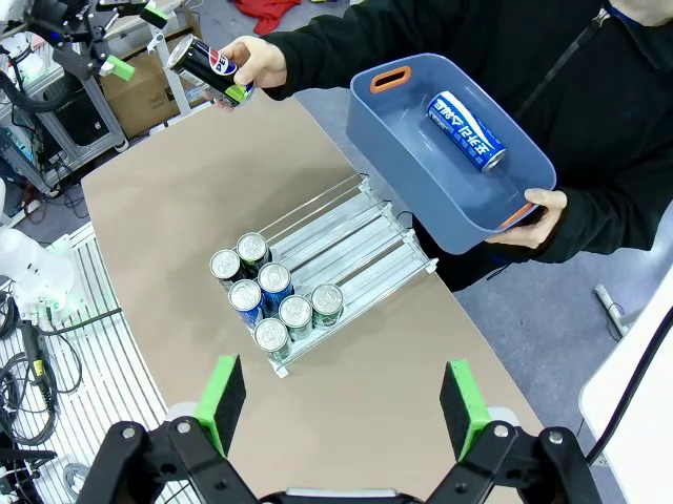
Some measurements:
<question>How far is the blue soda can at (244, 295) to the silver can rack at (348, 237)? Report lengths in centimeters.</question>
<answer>27.7 cm</answer>
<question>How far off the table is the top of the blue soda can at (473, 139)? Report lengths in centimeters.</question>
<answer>31.9 cm</answer>
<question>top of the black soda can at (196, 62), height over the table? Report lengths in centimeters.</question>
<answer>43.2 cm</answer>
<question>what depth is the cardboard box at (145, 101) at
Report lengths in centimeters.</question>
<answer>172.6 cm</answer>
